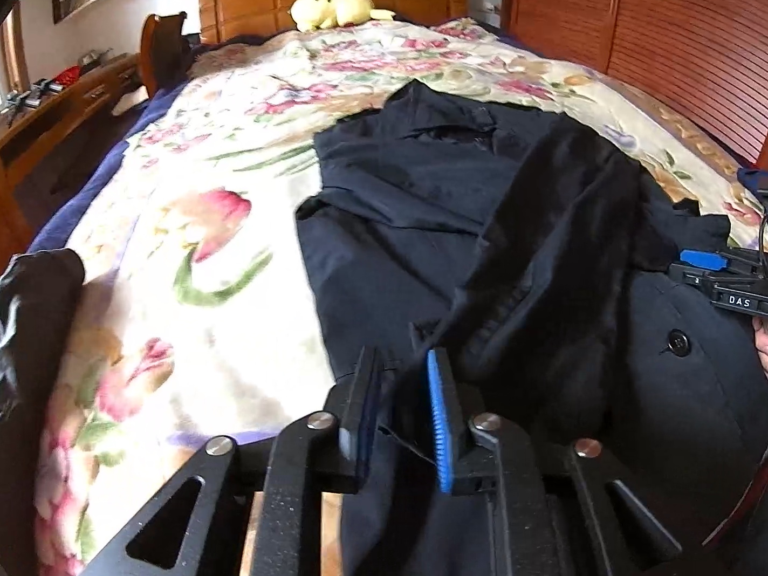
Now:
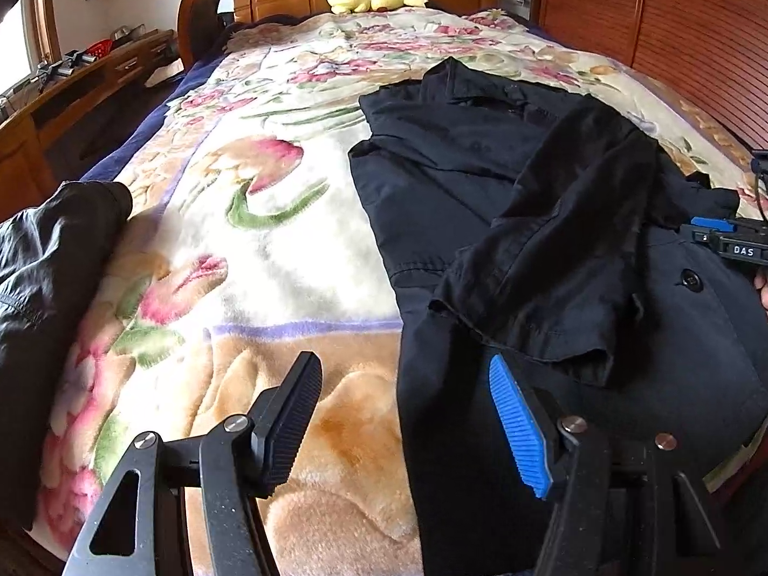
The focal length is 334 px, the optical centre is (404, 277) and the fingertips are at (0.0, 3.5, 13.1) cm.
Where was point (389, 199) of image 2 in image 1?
[334, 276]
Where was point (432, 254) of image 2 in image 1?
[382, 348]
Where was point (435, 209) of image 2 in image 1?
[384, 287]
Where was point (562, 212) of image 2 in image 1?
[534, 282]
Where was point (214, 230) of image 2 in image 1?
[162, 307]
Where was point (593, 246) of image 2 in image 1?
[569, 322]
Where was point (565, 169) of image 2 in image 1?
[537, 217]
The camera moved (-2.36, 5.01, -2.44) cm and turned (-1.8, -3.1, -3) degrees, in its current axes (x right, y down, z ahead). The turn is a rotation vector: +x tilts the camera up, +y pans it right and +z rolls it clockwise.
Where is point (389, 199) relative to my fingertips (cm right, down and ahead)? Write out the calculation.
Same point in image 1: (334, 276)
Lens distortion: small
Without the rotation = (334, 276) rotated by (1.8, 3.1, 3) degrees = (353, 262)
Disparity in y = 262 - 199 = 63 px
Pixels from centre = 262 - 277 = -15 px
Depth = (focal length * move down - pixels from centre * move ahead) / disparity = (334 * 5.01 - (-15) * (-2.44)) / 63 = (1673.34 - 36.6) / 63 = 1636.74 / 63 = 26.0 cm
Right of the camera ≈ -1.2 cm
Down from the camera ≈ -6.2 cm
From the fingertips = (right, down, depth) - fingertips = (-1.2, -6.2, 26.0) - (0.0, 3.5, 13.1) = (-1.2, -9.7, 12.9) cm
Between the fingers? no
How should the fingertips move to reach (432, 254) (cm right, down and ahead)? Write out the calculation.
Same point in image 1: (382, 348)
Lens distortion: small
Without the rotation = (382, 348) rotated by (1.8, 3.1, 3) degrees = (397, 336)
Disparity in y = 336 - 254 = 82 px
Pixels from centre = 336 - 277 = 59 px
Depth = (focal length * move down - pixels from centre * move ahead) / disparity = (334 * 5.01 - 59 * (-2.44)) / 82 = (1673.34 - (-143.96)) / 82 = 1817.3 / 82 = 22.2 cm
Right of the camera = (x - centre x) * depth / focal length = (432 - 404) * 22.2 / 334 = 1.9 cm
Down from the camera = (y - centre y) * depth / focal length = (254 - 277) * 22.2 / 334 = -1.5 cm
From the fingertips = (right, down, depth) - fingertips = (1.9, -1.5, 22.2) - (0.0, 3.5, 13.1) = (1.9, -5.0, 9.1) cm
Between the fingers? no
